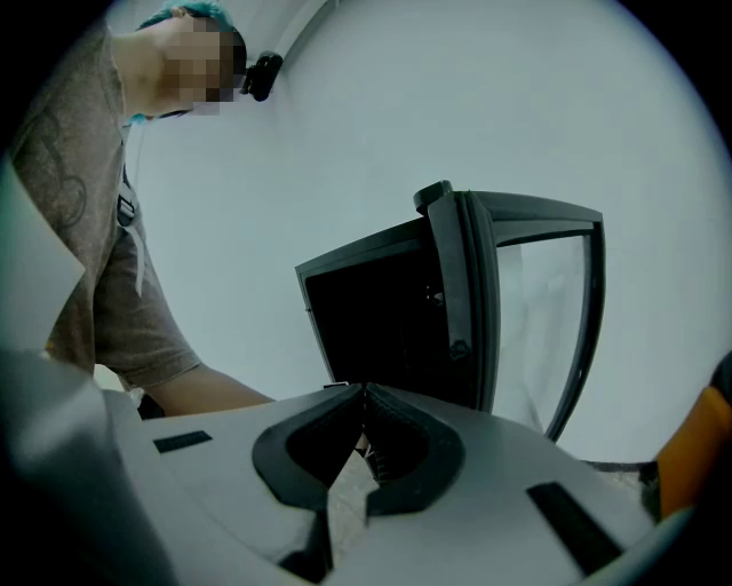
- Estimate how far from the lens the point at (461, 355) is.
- The point at (461, 355) sits about 0.137 metres away.
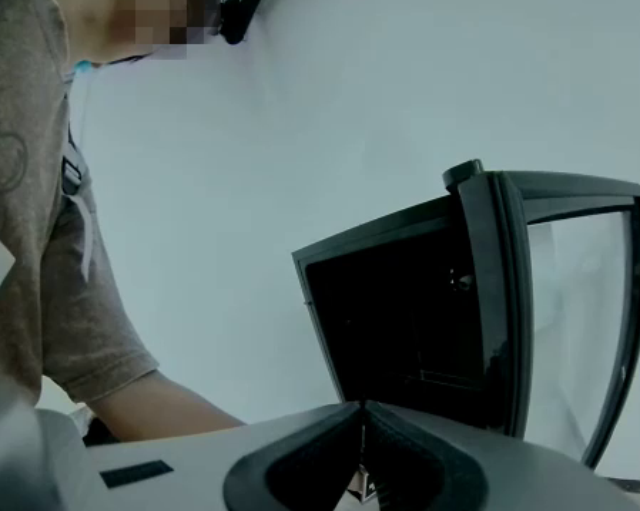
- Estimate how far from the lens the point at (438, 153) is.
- The point at (438, 153) sits about 0.528 metres away.
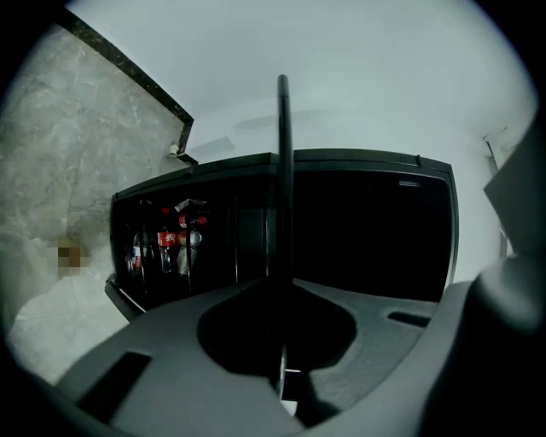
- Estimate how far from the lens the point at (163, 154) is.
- The point at (163, 154) sits about 0.570 metres away.
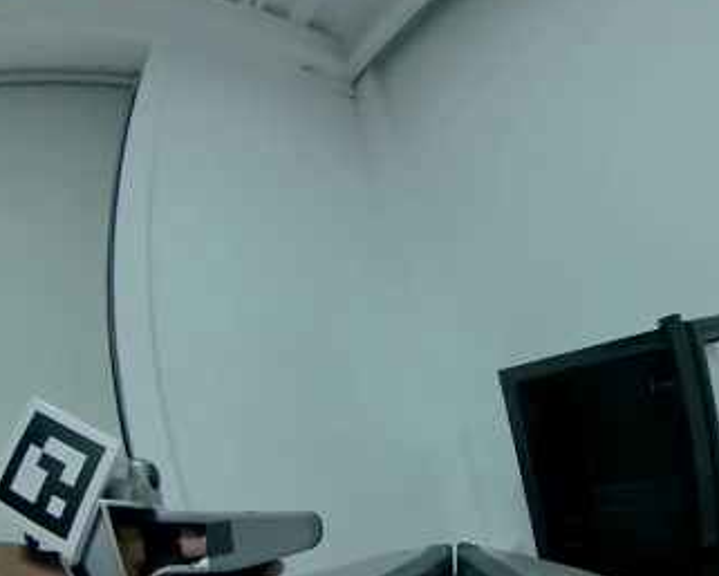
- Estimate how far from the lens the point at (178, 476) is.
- The point at (178, 476) sits about 0.782 metres away.
